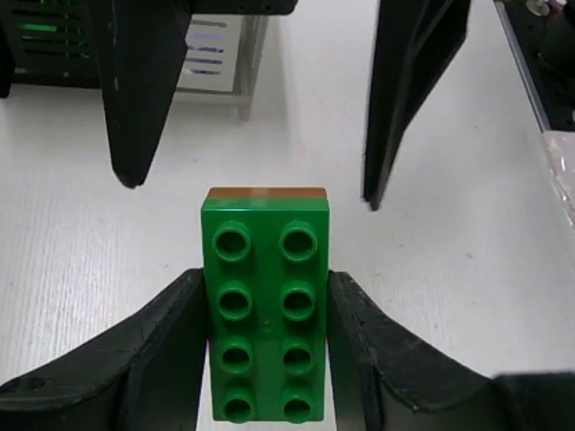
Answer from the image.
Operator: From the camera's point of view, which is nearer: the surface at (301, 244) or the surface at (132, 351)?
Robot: the surface at (132, 351)
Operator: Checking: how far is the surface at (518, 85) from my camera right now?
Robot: 58.8 centimeters
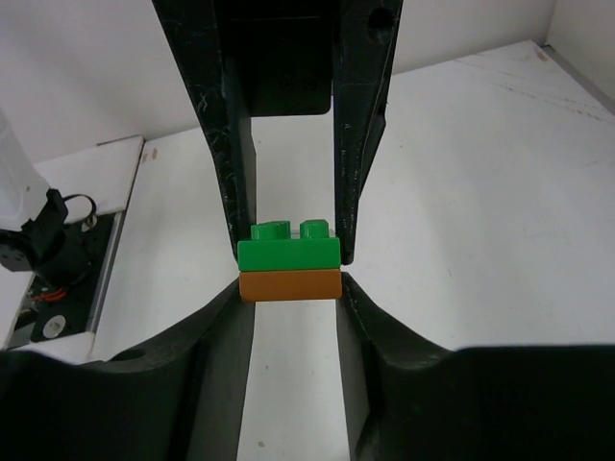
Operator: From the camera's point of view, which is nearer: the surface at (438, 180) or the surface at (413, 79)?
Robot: the surface at (438, 180)
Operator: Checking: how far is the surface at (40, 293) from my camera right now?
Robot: 51.0 centimeters
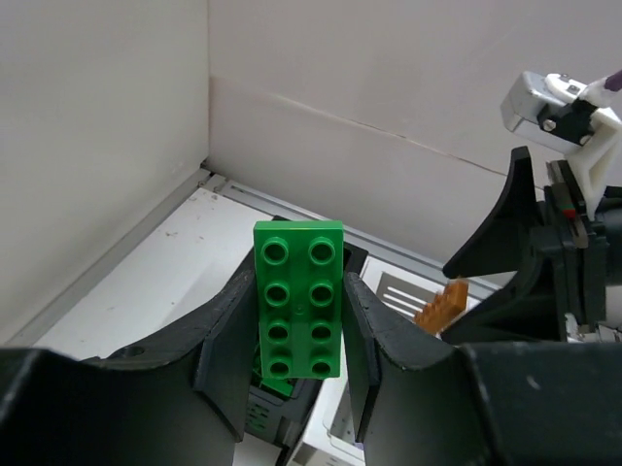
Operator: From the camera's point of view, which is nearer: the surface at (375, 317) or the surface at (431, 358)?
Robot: the surface at (431, 358)
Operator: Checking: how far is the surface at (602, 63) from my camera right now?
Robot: 41.0 centimeters
